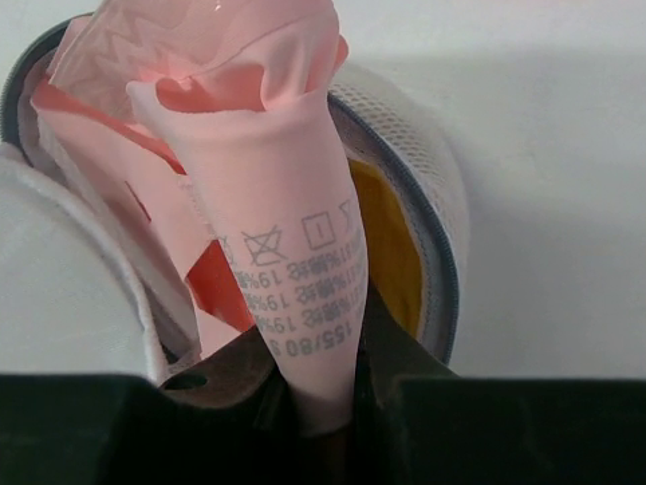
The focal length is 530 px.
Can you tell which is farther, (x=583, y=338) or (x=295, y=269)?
(x=583, y=338)

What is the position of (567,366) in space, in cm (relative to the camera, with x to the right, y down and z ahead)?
(11.5, 5.8, 24.2)

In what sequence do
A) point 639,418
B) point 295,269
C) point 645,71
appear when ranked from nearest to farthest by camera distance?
point 639,418
point 295,269
point 645,71

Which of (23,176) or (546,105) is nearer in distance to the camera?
(23,176)

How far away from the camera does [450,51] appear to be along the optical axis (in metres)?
0.27

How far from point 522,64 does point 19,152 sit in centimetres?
22.6

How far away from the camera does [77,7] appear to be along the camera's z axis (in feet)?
1.14

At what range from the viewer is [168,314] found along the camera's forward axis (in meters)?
0.19

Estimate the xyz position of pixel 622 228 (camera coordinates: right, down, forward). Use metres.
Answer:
(0.141, -0.006, 0.238)

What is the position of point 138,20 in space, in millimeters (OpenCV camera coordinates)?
(-30, -37, 87)

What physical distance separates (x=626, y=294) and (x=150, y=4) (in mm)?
235

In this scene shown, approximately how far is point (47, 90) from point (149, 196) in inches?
1.90

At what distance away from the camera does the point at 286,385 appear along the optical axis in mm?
75

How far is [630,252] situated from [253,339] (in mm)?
210

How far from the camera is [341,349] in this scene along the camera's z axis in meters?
0.09

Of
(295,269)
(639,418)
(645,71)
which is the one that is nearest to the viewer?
(639,418)

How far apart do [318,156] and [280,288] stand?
0.068ft

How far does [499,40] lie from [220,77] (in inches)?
8.84

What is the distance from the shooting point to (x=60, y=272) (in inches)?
7.46

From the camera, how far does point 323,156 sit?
7.9 cm

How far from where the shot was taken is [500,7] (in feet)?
0.86

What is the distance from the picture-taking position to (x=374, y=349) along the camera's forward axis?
0.299 feet

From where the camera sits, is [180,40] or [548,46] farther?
[548,46]
